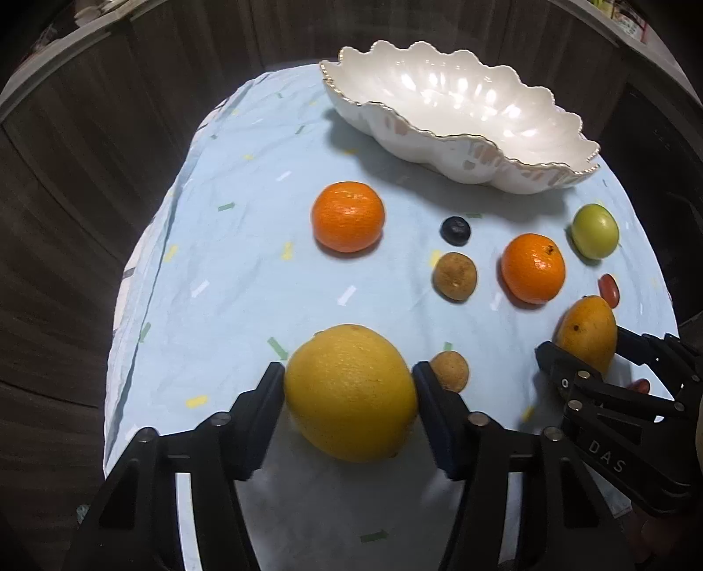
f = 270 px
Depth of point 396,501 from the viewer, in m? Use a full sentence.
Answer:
Point 396,501 has a depth from the camera of 0.109 metres.
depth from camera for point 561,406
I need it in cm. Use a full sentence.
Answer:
In camera coordinates, point 561,406 has a depth of 12.3 centimetres.
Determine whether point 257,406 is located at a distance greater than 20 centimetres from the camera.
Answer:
no
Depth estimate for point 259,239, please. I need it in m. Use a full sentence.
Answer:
The camera is separated from point 259,239 by 0.175 metres.
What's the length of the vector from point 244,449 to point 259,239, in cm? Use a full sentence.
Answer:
Between point 244,449 and point 259,239, the distance is 14.2 centimetres.
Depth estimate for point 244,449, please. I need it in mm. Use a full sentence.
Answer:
The camera is separated from point 244,449 by 65 millimetres.
